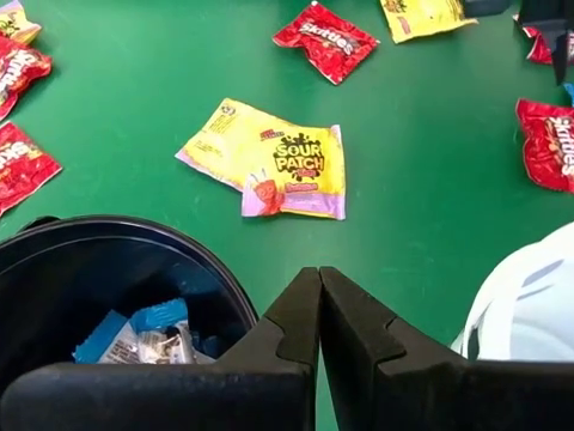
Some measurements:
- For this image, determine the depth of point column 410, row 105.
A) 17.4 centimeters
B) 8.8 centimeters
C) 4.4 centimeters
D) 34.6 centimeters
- D)
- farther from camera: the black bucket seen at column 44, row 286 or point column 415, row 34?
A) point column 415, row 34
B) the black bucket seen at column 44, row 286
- A)
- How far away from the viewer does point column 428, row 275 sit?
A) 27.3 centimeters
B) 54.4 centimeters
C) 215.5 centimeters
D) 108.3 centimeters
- A)
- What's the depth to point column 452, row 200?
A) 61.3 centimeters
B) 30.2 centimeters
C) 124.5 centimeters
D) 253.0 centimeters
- B)
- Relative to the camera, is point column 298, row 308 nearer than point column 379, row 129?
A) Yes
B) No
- A)
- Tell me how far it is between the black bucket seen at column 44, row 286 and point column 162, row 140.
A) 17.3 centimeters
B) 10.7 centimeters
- A)
